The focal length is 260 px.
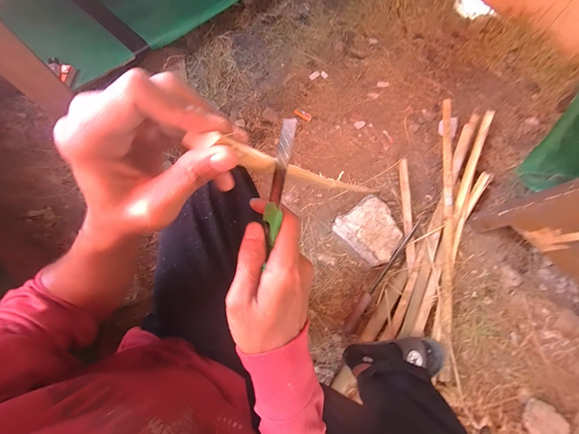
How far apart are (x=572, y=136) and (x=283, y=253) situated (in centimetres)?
121.0

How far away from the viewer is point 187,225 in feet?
1.23

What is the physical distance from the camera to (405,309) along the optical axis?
781 millimetres

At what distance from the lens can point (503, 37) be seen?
1.20 meters

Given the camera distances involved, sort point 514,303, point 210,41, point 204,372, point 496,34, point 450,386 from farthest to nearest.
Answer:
point 496,34
point 210,41
point 514,303
point 450,386
point 204,372

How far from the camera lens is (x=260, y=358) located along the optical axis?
19.9cm

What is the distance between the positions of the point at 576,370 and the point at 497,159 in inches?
28.99

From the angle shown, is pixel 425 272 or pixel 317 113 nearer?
pixel 425 272

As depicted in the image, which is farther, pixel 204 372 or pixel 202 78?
pixel 202 78

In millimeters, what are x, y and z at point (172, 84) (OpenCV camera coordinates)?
(-62, -71, 140)

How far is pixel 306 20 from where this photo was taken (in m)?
1.17

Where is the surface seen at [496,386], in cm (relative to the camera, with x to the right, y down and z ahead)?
(62.0, 51.0, 78.4)

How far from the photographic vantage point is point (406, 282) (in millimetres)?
809

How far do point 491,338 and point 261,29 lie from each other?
1444 mm

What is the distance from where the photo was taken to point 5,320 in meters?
0.24

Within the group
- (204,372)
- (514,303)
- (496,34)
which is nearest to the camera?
(204,372)

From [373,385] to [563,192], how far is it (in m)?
0.65

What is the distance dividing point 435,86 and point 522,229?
2.333 ft

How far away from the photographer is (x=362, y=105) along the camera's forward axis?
3.582 feet

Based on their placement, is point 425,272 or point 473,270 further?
point 473,270

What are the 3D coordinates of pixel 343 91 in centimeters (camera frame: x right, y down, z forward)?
(22.6, -52.5, 110.0)

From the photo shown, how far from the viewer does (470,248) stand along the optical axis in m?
0.91

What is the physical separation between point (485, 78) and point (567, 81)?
357 mm
